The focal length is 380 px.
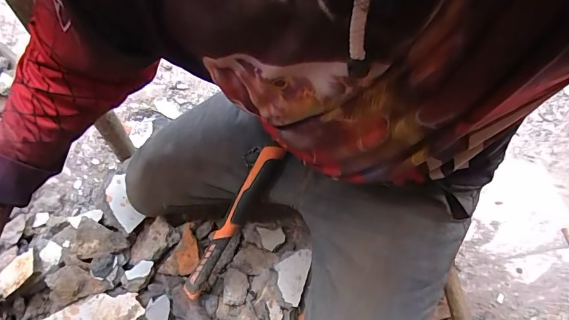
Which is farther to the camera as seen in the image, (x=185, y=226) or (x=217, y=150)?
(x=185, y=226)

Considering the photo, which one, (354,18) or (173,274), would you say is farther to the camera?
(173,274)

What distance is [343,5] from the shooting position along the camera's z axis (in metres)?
0.197

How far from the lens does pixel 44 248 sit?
2.120 ft

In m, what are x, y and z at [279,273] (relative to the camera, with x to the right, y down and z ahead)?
(-0.008, 0.198, 0.662)

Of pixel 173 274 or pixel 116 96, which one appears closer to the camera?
pixel 116 96

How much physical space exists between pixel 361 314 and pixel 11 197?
17.69 inches

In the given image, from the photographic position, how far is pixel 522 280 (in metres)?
0.732

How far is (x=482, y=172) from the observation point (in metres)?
0.496

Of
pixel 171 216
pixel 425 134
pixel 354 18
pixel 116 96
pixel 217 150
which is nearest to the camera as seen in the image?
pixel 354 18

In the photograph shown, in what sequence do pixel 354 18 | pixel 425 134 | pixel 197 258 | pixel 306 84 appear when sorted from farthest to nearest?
pixel 197 258 → pixel 425 134 → pixel 306 84 → pixel 354 18

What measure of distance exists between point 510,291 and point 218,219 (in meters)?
0.572

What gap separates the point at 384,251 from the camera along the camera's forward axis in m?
0.492

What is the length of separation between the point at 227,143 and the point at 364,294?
294 mm

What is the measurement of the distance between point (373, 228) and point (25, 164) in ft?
1.418

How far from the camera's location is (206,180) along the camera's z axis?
589 mm

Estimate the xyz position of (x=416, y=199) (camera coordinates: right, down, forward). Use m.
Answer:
(0.174, 0.052, 0.499)

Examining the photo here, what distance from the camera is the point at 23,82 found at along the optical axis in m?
0.425

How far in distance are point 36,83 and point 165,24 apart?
0.246 metres

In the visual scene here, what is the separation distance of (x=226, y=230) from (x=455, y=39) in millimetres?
461

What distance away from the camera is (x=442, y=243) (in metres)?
0.489

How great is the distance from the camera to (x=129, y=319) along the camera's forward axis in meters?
0.604

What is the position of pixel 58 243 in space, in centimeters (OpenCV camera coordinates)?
(-39.7, 14.7, 66.7)
